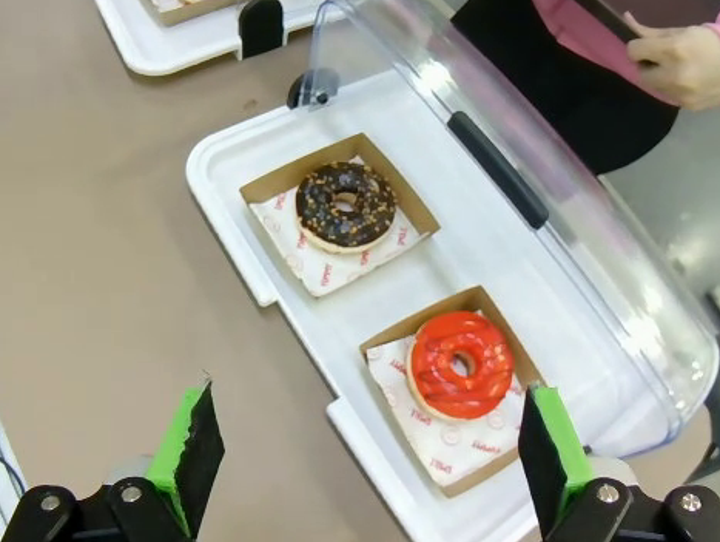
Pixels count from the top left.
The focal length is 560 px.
- distance camera pixel (216, 499)
A rough figure will do. Say it as you would aloud.
- sixteen inches
- Depth of pixel (392, 128) from the viewer? A rough figure will do. Say it as you would aloud.
- twenty-three inches
- Give me the depth of pixel (693, 266). A rough figure will do. Say it as you would aloud.
- sixty-nine inches
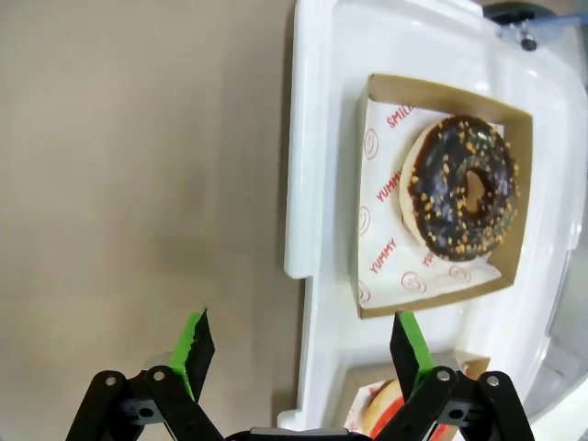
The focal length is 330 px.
- distance camera pixel (570, 320)
A rough figure will do. Say it as you would aloud.
- ten inches
- Depth of pixel (144, 107) from the viewer? A rough figure will do. Say it as you would aloud.
- six inches
- Give me the depth of pixel (137, 229). A rough figure will do. Say it as you would aloud.
- seven inches
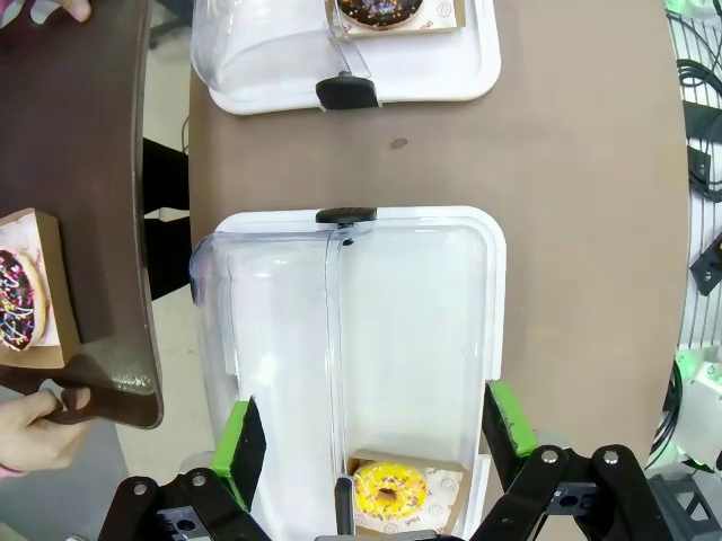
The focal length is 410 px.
- distance camera pixel (389, 142)
A rough figure will do. Say it as you would aloud.
- sixteen inches
- Depth of pixel (498, 153) from the viewer? A rough figure will do. Say it as you would aloud.
- fifteen inches
- Give me the depth of pixel (508, 24). A rough figure will do. Say it as you would aloud.
- fourteen inches
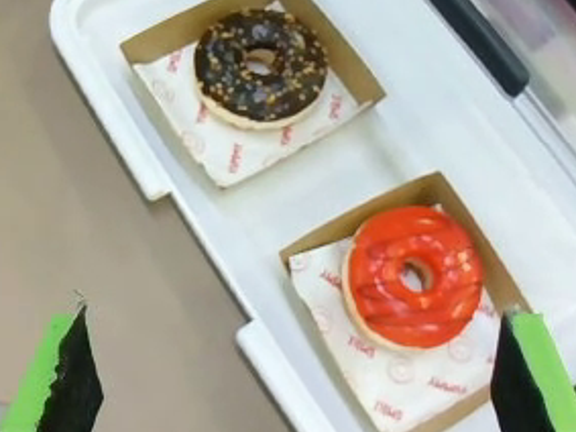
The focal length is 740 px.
- distance camera pixel (373, 115)
A rough figure will do. Say it as you would aloud.
- twenty-one inches
- Depth of pixel (509, 74) from the viewer? A rough figure will do. Say it as you would aloud.
- thirteen inches
- Give me the depth of pixel (430, 45). A rough figure will do. Say it as you would aloud.
- twenty-two inches
